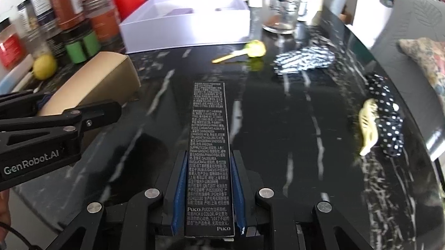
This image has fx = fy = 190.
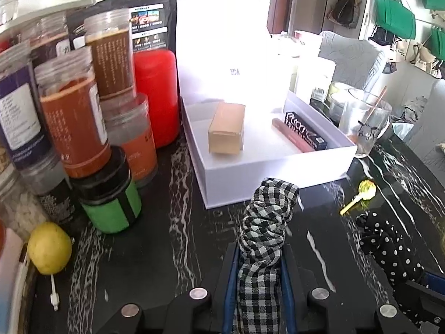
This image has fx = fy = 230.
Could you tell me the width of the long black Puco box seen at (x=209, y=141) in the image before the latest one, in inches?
1.0in

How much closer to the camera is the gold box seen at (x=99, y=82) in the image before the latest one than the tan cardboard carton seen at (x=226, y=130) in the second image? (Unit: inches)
6.5in

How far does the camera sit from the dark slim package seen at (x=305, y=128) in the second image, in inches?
15.0in

